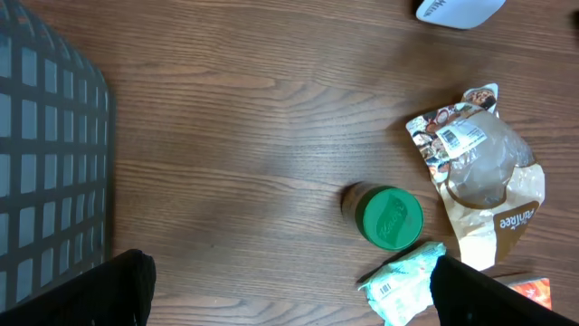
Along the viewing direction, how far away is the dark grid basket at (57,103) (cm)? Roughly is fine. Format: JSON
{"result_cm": 22}
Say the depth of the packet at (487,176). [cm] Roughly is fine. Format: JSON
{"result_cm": 36}
